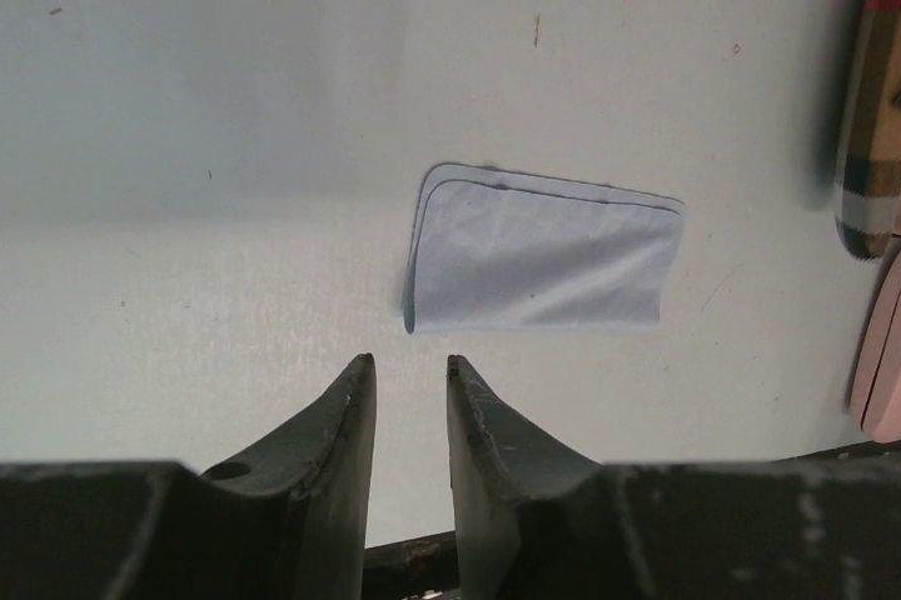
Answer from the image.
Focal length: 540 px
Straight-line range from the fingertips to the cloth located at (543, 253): 11.2cm.
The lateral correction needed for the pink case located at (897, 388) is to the right.
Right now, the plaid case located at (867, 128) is 23.4cm from the gripper tips.
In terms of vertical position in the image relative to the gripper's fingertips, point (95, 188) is further up.
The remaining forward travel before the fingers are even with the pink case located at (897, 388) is 9.8cm.
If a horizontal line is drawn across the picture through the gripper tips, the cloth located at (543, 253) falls above it.
